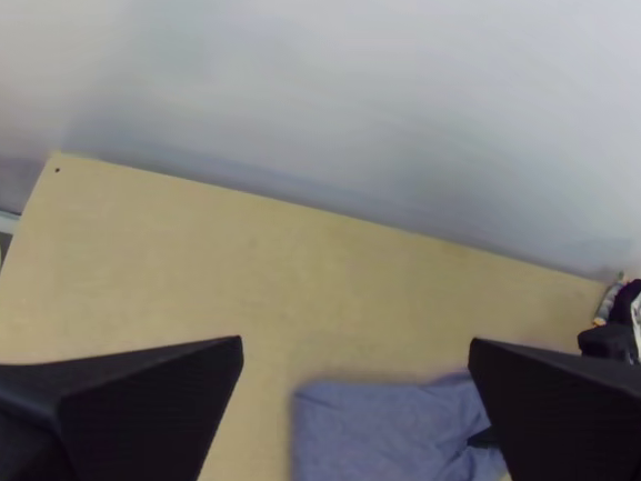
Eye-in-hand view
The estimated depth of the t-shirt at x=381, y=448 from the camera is 38.3 cm.
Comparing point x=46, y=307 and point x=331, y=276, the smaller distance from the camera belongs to point x=46, y=307.
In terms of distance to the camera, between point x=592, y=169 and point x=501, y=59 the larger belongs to point x=592, y=169.
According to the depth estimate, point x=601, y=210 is 58.3 cm from the camera.
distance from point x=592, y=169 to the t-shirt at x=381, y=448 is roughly 51.9 cm
